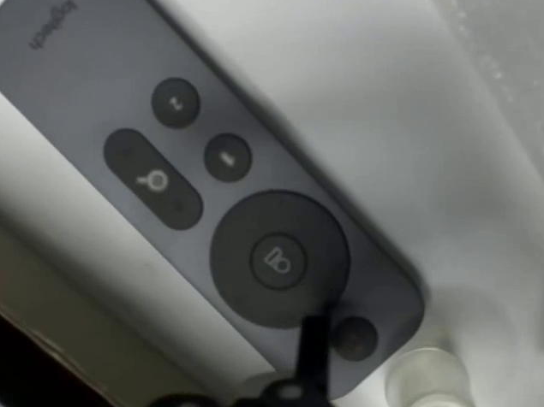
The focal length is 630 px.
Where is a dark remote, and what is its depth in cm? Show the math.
Position in the image: (165, 141)
Edges: (140, 233), (258, 118)
Span in the image = √((258 − 140)² + (233 − 118)²) = 165 px
Real span ≈ 4.5 cm
Distance from the camera = focal length × real span / span in the image = 630 × 4.5 / 165 = 17.2 cm
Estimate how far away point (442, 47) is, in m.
0.166
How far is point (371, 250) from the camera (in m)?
0.173
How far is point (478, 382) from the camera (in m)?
0.185
